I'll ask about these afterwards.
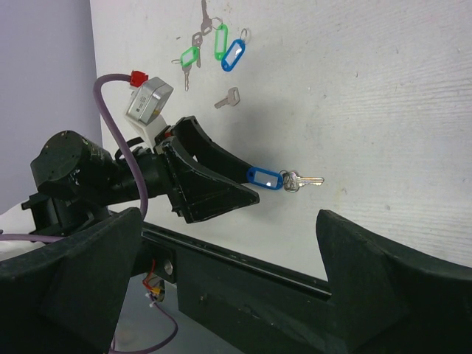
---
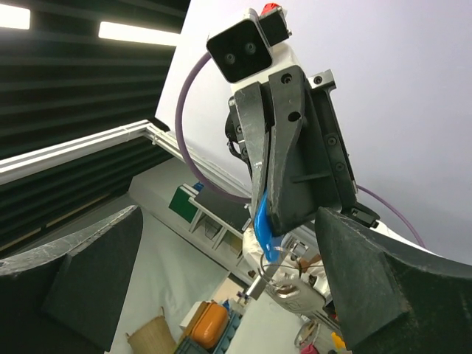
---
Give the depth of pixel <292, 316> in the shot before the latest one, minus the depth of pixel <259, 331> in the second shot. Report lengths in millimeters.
-2173mm

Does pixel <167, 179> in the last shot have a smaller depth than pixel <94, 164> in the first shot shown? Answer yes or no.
No

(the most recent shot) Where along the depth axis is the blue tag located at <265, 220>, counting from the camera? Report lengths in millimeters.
128mm

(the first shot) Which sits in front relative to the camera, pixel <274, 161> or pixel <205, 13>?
Pixel <274, 161>

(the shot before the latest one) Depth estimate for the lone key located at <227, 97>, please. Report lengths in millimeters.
412mm

